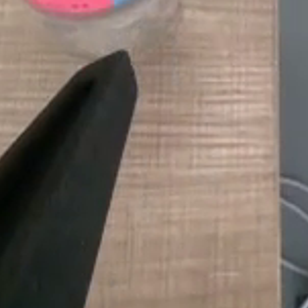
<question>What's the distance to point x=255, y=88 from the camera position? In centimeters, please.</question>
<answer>27.6 cm</answer>
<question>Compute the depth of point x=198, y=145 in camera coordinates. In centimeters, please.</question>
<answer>27.2 cm</answer>
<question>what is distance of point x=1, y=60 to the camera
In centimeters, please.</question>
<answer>28.7 cm</answer>
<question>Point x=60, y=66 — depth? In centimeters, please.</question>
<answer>28.5 cm</answer>
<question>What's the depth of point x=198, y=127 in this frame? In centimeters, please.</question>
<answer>27.3 cm</answer>
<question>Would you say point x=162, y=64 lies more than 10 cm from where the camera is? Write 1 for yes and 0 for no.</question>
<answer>1</answer>
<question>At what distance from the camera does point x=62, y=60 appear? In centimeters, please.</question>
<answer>28.5 cm</answer>
